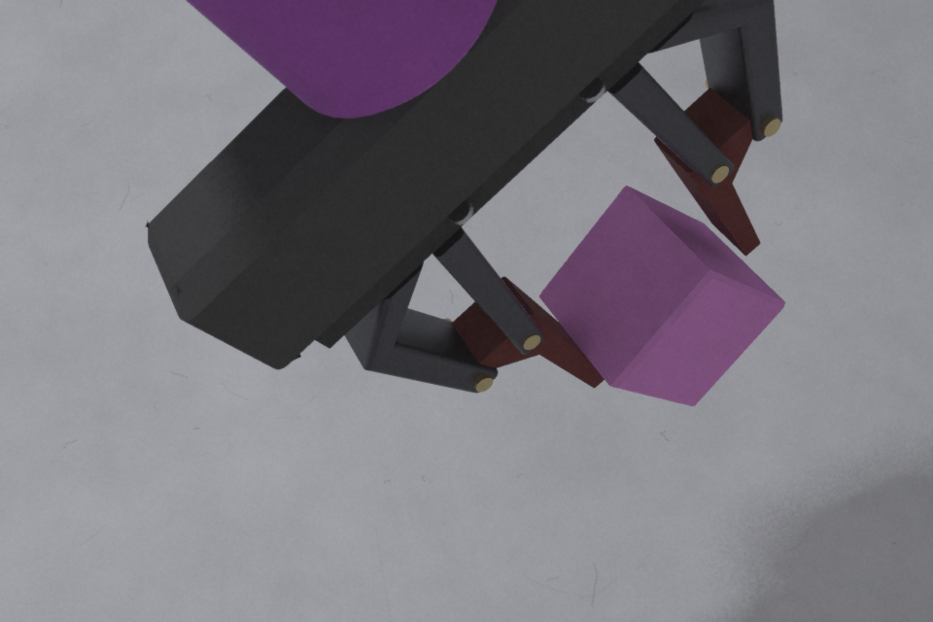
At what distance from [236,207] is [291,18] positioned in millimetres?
43

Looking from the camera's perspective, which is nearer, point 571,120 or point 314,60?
point 314,60

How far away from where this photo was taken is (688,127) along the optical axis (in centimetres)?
20.8

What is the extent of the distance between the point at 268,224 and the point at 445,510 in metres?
0.267

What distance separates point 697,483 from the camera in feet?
1.385

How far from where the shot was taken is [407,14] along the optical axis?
0.476 feet

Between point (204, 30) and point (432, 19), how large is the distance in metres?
0.441

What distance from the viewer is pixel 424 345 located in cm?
22.2

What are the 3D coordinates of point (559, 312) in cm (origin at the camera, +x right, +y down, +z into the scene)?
(2.4, 0.0, 26.3)

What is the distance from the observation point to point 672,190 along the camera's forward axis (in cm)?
49.4

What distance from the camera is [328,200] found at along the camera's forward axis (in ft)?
0.564

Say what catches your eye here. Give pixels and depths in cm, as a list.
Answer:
- block (659, 300): 24.1 cm

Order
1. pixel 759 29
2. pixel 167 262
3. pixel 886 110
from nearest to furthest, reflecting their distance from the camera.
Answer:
pixel 167 262
pixel 759 29
pixel 886 110

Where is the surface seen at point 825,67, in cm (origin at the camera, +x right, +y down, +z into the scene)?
(19.1, -12.9, 53.1)

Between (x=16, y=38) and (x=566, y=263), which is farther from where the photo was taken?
(x=16, y=38)

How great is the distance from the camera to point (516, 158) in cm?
19.4

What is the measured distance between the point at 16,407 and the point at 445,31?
0.364 m

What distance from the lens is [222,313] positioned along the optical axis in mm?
177
